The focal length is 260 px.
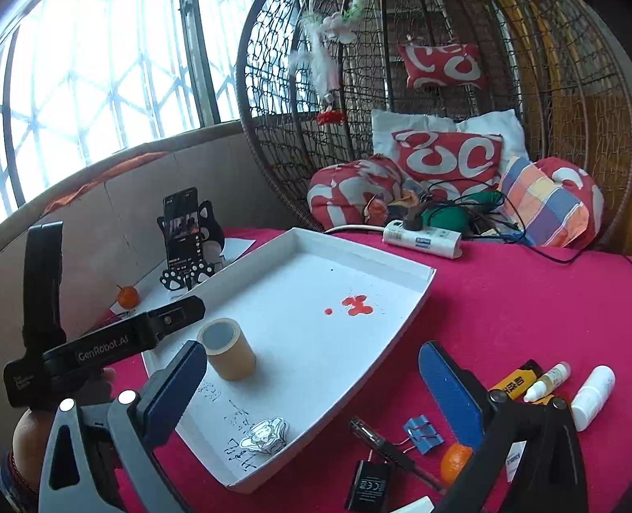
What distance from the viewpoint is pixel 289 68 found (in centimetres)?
59.7

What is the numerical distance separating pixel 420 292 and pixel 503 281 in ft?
0.43

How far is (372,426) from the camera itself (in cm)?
17.6

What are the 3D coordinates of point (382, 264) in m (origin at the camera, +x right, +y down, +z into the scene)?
(0.089, 0.010, 0.335)

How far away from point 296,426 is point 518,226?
55.1 cm

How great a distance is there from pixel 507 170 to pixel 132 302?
37.58 inches

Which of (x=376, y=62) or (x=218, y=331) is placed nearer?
(x=218, y=331)

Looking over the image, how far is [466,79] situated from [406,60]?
22.9 cm

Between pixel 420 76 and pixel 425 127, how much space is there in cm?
20.4

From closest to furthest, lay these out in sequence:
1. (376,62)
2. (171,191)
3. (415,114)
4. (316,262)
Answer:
1. (316,262)
2. (171,191)
3. (376,62)
4. (415,114)

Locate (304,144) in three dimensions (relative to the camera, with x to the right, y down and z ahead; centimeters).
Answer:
(-3.2, -32.4, 68.5)

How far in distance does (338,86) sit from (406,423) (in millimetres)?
719

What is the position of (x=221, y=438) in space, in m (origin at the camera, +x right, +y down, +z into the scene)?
(-0.087, 0.167, 0.179)

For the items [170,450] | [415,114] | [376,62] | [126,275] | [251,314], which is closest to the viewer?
[170,450]

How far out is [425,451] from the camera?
138 millimetres

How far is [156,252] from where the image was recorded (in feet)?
1.68

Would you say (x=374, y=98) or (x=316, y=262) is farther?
(x=374, y=98)

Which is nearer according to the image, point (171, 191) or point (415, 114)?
point (171, 191)

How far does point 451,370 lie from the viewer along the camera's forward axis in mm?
81

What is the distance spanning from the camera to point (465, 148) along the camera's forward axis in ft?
2.17

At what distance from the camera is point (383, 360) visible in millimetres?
228

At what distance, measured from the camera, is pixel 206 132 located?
61.6cm

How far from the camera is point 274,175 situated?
53.7 centimetres
